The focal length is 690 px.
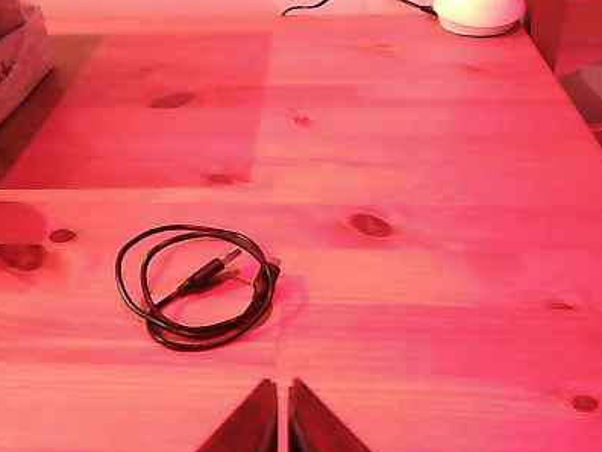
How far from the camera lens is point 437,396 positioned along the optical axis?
30.3 cm

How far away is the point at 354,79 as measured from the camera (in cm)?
60.9

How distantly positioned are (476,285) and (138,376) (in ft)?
0.59

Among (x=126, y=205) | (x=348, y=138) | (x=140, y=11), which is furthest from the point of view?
(x=140, y=11)

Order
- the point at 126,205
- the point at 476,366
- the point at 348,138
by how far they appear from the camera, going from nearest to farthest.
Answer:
the point at 476,366
the point at 126,205
the point at 348,138

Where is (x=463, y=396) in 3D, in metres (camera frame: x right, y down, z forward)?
(0.071, 0.075, 0.303)

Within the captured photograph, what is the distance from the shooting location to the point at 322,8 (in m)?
0.79

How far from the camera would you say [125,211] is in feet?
1.41

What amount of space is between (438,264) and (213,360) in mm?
139

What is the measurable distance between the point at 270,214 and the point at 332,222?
3.9cm

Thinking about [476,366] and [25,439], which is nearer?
[25,439]

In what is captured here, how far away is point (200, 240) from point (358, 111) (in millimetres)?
206

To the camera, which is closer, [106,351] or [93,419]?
[93,419]

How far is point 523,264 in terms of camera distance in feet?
1.25

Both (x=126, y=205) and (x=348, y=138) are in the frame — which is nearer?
(x=126, y=205)

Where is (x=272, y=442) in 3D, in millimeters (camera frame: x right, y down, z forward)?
(-4, 34, 106)

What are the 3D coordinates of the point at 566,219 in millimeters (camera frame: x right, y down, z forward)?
(157, -4, 420)

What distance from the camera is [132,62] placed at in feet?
2.13

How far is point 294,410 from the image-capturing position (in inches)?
4.52

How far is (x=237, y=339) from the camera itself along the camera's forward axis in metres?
0.33

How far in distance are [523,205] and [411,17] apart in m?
0.38

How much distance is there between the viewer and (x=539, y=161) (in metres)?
0.48

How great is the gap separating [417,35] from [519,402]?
47.8 cm
